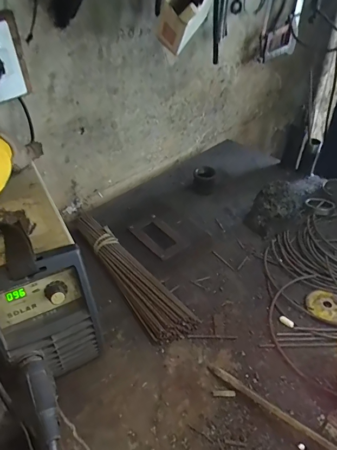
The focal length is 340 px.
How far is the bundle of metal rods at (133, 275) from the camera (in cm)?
69.6
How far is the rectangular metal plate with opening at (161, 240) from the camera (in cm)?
78.0
